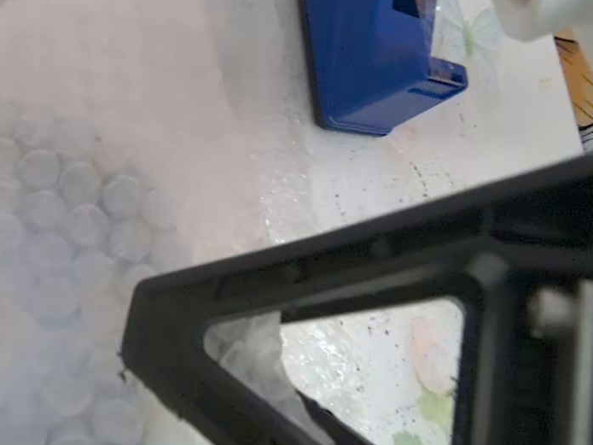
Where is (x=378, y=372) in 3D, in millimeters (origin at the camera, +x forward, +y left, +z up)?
(299, -38, -69)

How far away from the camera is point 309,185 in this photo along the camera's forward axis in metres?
0.30

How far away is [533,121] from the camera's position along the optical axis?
50.8cm

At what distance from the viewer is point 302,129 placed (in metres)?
0.31

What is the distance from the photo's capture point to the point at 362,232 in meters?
0.10

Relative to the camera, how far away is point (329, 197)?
1.023 feet

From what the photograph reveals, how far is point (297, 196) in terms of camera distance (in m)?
0.29

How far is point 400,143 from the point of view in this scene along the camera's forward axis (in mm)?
368

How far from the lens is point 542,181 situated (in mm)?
86

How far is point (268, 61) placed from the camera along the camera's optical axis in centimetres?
29.4
